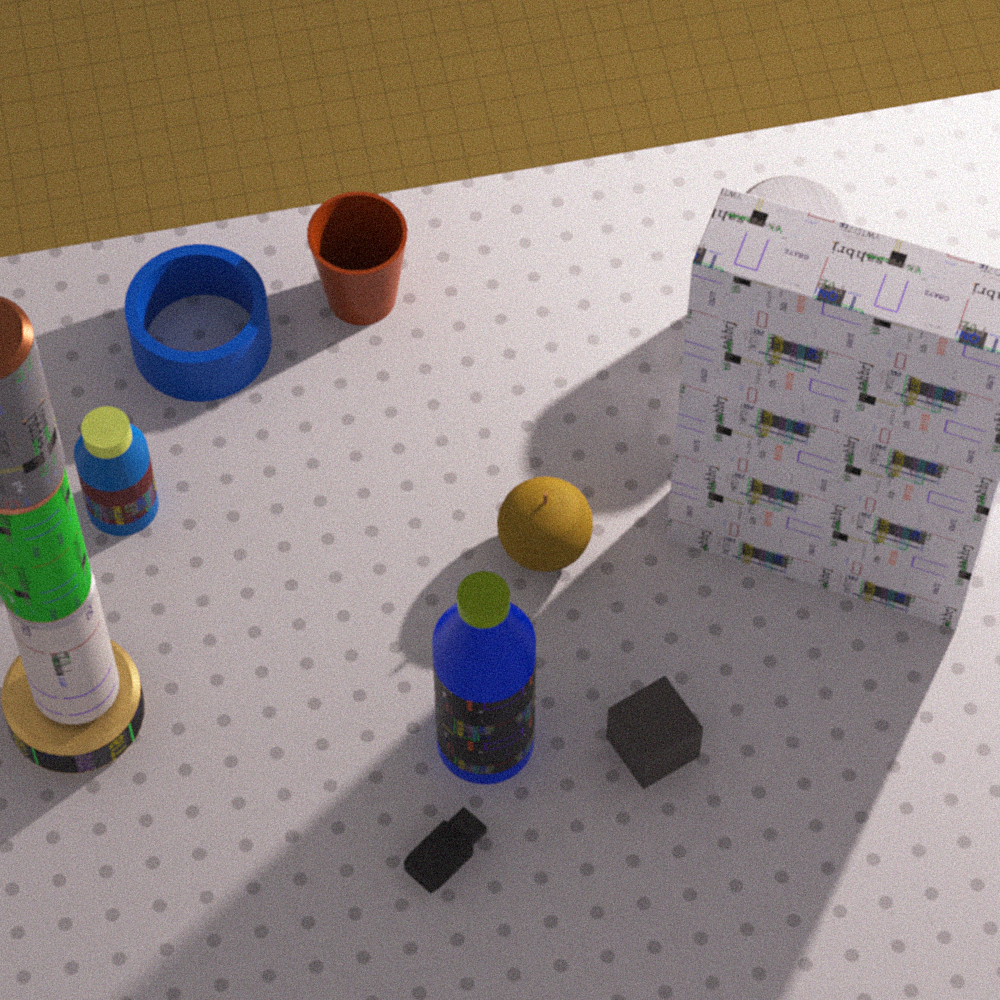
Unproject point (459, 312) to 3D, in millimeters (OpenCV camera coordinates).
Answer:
(-27, -126, 2026)

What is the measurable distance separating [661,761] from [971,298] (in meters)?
0.359

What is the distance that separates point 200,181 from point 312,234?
1.231 meters

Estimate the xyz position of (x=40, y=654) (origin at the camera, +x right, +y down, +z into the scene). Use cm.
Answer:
(-26.6, 8.9, 175.2)

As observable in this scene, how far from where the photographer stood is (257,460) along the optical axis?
196.9 cm

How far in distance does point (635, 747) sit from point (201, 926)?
28.1 cm

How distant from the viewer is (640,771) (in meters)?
1.838

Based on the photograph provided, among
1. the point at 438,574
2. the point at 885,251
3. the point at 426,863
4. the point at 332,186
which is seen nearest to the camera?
the point at 885,251

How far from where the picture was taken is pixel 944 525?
1.805 m

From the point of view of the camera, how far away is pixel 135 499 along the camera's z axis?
1908 mm

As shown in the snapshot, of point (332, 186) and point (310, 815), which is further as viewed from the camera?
point (332, 186)

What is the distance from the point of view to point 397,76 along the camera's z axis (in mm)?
3244

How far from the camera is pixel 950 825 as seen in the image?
184.0cm

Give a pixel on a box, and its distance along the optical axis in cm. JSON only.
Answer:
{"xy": [838, 407], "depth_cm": 173.8}

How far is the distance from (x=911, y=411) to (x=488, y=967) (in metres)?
0.414

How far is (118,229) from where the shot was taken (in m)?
3.145

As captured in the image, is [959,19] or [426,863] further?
[959,19]

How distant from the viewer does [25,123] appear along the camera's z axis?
10.543ft
